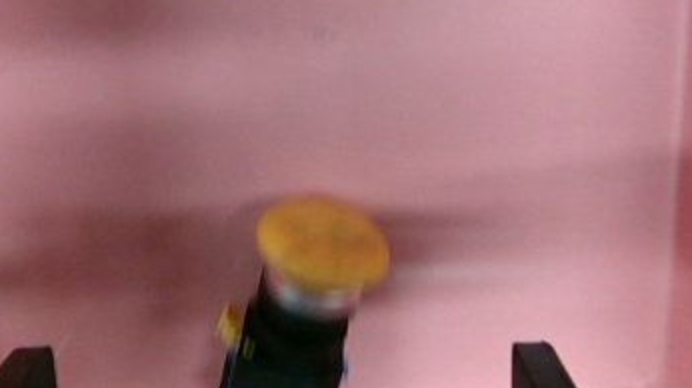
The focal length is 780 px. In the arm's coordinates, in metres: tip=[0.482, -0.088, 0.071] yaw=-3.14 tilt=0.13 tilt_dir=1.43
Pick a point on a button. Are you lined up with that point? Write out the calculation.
Button: pixel (289, 367)
Going straight down, the gripper lands at: (300, 236)
Error right in the picture ≈ -0.003 m
Error up in the picture ≈ -0.036 m
Picture right, in the arm's axes = (cos(yaw), sin(yaw)) = (cos(-3.14), sin(-3.14)) = (-1.000, -0.002)
Picture up, in the arm's axes = (-sin(yaw), cos(yaw)) = (0.002, -1.000)
Move = error right × picture right + error up × picture up = -0.003 × (-1.000, -0.002) + (-0.036) × (0.002, -1.000) = (0.003, 0.036) m
Goal = tip + move = (0.482, -0.088) + (0.003, 0.036) = (0.485, -0.052) m
Distance to move = √(0.003² + 0.036²) = 0.036 m
Lined up (within 0.02 m)? 0.036 ≥ 0.02, so no
